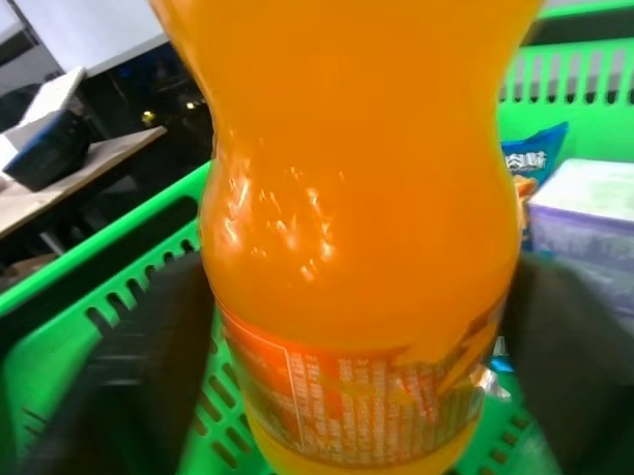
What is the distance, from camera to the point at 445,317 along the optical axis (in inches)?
2.62

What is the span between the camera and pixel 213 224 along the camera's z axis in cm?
7.3

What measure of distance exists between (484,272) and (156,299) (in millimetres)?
57

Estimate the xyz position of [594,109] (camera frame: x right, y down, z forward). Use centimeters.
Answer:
(17.9, -8.3, 25.9)

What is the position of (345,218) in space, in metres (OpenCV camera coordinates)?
(0.004, -0.003, 0.062)

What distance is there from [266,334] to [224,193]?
0.026 meters

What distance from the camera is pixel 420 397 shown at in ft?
0.240

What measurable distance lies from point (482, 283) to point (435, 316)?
10 mm

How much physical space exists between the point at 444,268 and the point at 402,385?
22mm

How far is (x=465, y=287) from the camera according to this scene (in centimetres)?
6.6

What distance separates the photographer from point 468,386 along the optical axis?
8.0cm

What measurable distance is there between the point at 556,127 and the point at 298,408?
0.282 metres

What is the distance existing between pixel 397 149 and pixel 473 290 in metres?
0.027

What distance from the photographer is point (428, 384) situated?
72 mm

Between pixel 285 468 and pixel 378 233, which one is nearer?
pixel 378 233

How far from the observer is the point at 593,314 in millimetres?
67

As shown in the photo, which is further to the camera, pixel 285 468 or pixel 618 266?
pixel 618 266

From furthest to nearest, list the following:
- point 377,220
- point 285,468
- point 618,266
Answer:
1. point 618,266
2. point 285,468
3. point 377,220

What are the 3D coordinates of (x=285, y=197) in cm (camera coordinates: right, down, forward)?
(-0.5, -0.6, 6.4)

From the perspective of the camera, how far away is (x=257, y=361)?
75mm

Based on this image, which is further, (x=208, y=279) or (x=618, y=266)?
(x=618, y=266)

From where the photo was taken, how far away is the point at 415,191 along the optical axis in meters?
0.062

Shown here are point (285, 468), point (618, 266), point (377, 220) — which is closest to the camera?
point (377, 220)
